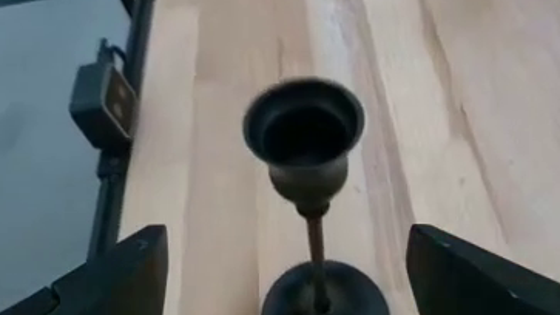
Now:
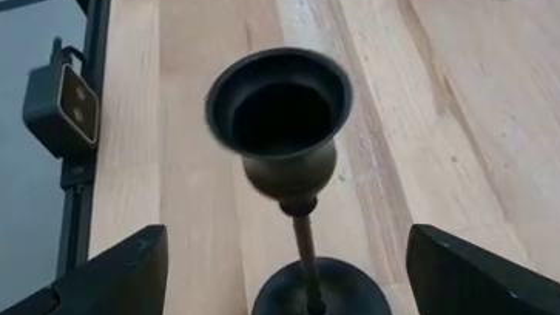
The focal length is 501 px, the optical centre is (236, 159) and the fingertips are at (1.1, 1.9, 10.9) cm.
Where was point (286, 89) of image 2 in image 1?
[310, 112]
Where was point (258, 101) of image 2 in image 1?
[286, 120]
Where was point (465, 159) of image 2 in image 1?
[472, 181]
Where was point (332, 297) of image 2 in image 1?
[336, 294]
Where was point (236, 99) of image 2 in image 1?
[268, 117]
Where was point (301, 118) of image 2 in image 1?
[321, 135]
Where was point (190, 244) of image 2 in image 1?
[211, 239]
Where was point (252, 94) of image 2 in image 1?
[281, 114]
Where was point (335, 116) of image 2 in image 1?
[349, 138]
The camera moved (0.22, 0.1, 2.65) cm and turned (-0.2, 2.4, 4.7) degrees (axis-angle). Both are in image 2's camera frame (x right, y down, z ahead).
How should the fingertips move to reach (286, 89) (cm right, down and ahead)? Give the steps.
Same point in image 1: (310, 112)
Lens distortion: small, but the shift is too small to rely on once the turn is undone
Estimated depth ≈ 12.3 cm
Right of the camera = (x - centre x) * depth / focal length = (286 - 236) * 12.3 / 501 = 1.2 cm
Down from the camera = (y - centre y) * depth / focal length = (89 - 159) * 12.3 / 501 = -1.7 cm
From the fingertips = (right, down, depth) - fingertips = (1.2, -1.7, 12.3) - (1.1, 1.9, 10.9) = (0.1, -3.6, 1.4) cm
Between the fingers? no
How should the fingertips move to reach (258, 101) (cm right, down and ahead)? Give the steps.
Same point in image 1: (286, 120)
Lens distortion: small
With the camera's turn undone = (286, 120) rotated by (0.2, -2.4, -4.7) degrees = (261, 115)
Shift in y = 115 - 101 = 14 px
Pixels from centre = 115 - 159 = -44 px
Depth = (focal length * move down - pixels from centre * move ahead) / shift = (501 * 0.1 - (-44) * 2.65) / 14 = (50.1 - (-116.6)) / 14 = 166.7 / 14 = 11.9 cm
Right of the camera = (x - centre x) * depth / focal length = (258 - 236) * 11.9 / 501 = 0.5 cm
Down from the camera = (y - centre y) * depth / focal length = (101 - 159) * 11.9 / 501 = -1.4 cm
From the fingertips = (right, down, depth) - fingertips = (0.5, -1.4, 11.9) - (1.1, 1.9, 10.9) = (-0.6, -3.3, 1.0) cm
Between the fingers? no
